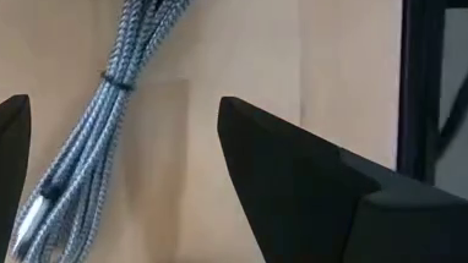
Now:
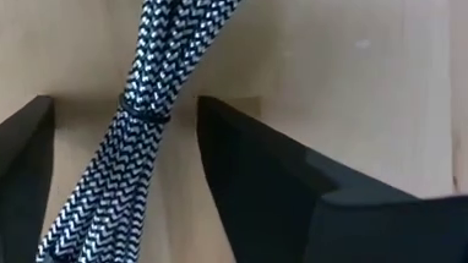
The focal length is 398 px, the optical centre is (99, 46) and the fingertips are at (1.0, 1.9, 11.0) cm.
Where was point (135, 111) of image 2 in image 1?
[114, 82]
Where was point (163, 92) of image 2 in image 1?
[133, 70]
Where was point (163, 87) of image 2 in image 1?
[133, 67]
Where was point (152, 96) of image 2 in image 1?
[126, 72]
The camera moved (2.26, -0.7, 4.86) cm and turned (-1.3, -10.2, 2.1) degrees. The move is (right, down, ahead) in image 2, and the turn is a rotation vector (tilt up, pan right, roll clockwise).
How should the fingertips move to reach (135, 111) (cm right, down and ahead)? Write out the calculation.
Same point in image 1: (114, 82)
Lens distortion: small
Corrected for the turn = (114, 82) rotated by (1.3, 10.2, -2.1) degrees = (187, 72)
Shift in x = 187 - 135 = 52 px
Pixels from centre = 187 - 99 = 88 px
Depth = (focal length * move right - pixels from centre * move ahead) / shift = (398 * 2.26 - 88 * 4.86) / 52 = (899.48 - 427.68) / 52 = 471.8 / 52 = 9.1 cm
Right of the camera = (x - centre x) * depth / focal length = (135 - 99) * 9.1 / 398 = 0.8 cm
Down from the camera = (y - centre y) * depth / focal length = (111 - 46) * 9.1 / 398 = 1.5 cm
Offset = (right, down, depth) - fingertips = (0.8, 1.5, 9.1) - (1.0, 1.9, 11.0) = (-0.2, -0.4, -1.9) cm
Between the fingers? maybe
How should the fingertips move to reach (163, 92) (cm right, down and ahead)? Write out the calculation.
Same point in image 1: (133, 70)
Lens distortion: small
Corrected for the turn = (133, 70) rotated by (1.3, 10.2, -2.1) degrees = (207, 59)
Shift in x = 207 - 163 = 44 px
Pixels from centre = 207 - 99 = 108 px
Depth = (focal length * move right - pixels from centre * move ahead) / shift = (398 * 2.26 - 108 * 4.86) / 44 = (899.48 - 524.88) / 44 = 374.6 / 44 = 8.5 cm
Right of the camera = (x - centre x) * depth / focal length = (163 - 99) * 8.5 / 398 = 1.4 cm
Down from the camera = (y - centre y) * depth / focal length = (92 - 46) * 8.5 / 398 = 1.0 cm
Offset = (right, down, depth) - fingertips = (1.4, 1.0, 8.5) - (1.0, 1.9, 11.0) = (0.4, -0.9, -2.5) cm
Between the fingers? maybe
